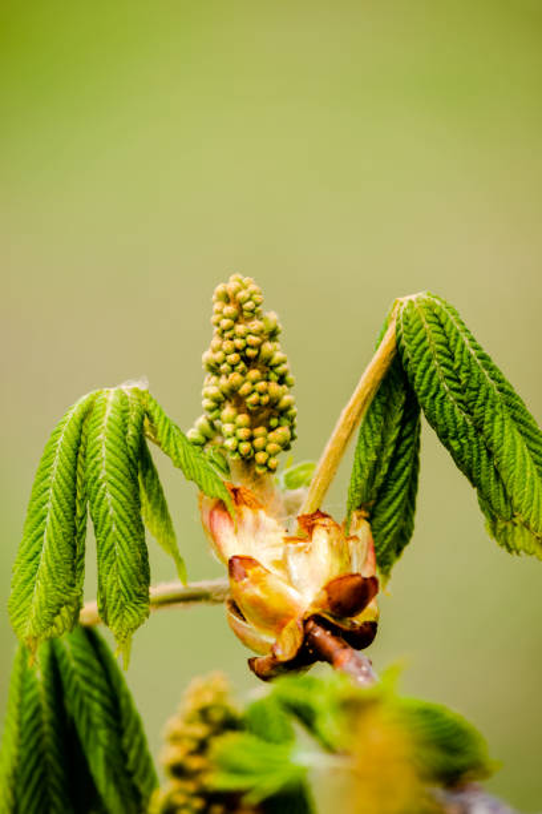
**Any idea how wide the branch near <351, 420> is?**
Something like 0.4 cm.

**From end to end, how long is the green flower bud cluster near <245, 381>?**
Somewhere around 4.7 cm.

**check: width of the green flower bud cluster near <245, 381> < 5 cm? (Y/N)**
Y

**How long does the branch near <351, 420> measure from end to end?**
Around 5.2 cm, longest side.

